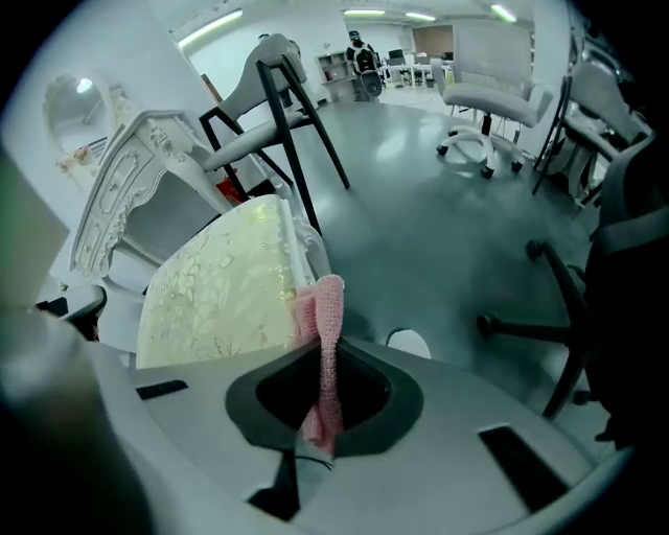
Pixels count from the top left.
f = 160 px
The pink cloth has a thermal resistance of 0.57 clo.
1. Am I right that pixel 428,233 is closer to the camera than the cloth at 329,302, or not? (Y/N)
N
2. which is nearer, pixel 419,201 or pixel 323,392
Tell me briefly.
Measured from the camera, the closer of pixel 419,201 and pixel 323,392 is pixel 323,392.
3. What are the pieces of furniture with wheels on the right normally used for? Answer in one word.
sitting
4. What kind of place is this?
an indoor office-like room
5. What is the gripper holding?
a pink cloth
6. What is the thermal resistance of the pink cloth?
The pink cloth has a thermal resistance of 0.57 clo.
